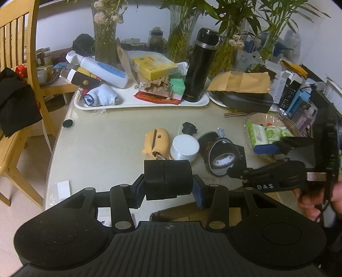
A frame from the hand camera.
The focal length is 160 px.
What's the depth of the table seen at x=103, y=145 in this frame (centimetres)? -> 34.4 cm
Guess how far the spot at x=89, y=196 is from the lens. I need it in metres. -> 0.084 m
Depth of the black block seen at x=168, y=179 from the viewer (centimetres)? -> 12.9 cm
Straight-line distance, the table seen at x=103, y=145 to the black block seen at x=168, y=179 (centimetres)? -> 26.5 cm
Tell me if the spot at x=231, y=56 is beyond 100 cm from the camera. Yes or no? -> no
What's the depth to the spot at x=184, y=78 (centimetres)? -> 48.5 cm
